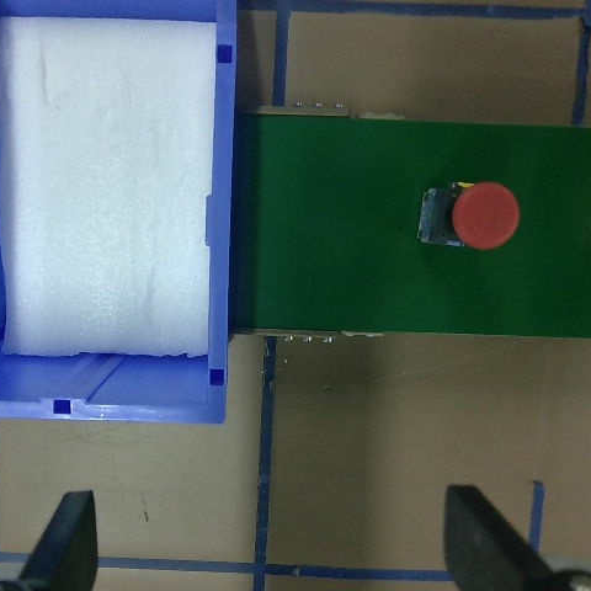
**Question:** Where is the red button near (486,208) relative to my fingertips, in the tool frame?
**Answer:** right by 0.142 meters, then up by 0.089 meters, then forward by 0.187 meters

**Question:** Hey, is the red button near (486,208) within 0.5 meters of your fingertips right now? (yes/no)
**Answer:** yes

